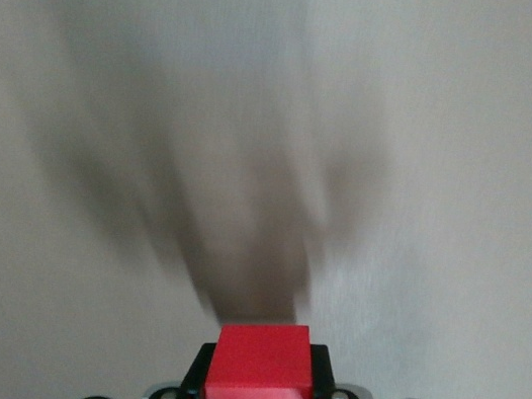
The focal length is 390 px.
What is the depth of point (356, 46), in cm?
14.5
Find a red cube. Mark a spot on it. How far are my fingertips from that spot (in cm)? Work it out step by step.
Where the fingertips would meet: at (264, 383), depth ≈ 16.4 cm
Red cube: at (260, 380), depth ≈ 12.9 cm
Forward = object depth - fingertip depth = 12.9 - 16.4 = -3.5 cm
Right of the fingertips ≈ 0.1 cm
Down from the fingertips ≈ -1.4 cm
Straight-line distance = √(forward² + right² + down²) = √((-3.5)² + 0.1² + (-1.4)²) = 3.8 cm
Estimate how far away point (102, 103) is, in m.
0.154
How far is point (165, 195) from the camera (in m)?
0.169
